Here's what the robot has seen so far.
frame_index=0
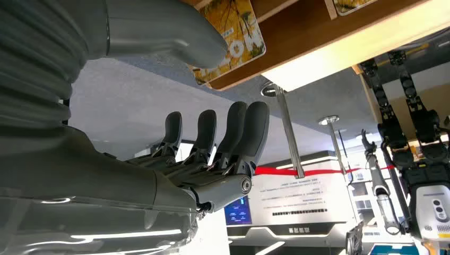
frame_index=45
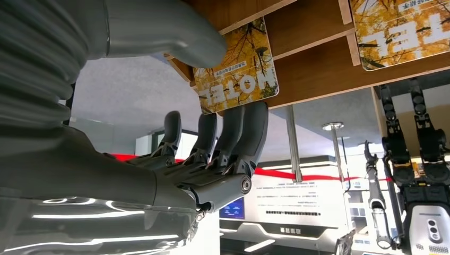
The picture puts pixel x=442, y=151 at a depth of 5.0ft.
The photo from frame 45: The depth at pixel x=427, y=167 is 5.0ft.
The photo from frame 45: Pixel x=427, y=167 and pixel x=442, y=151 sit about 0.5ft from each other.
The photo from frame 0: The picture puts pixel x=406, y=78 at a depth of 5.4ft.
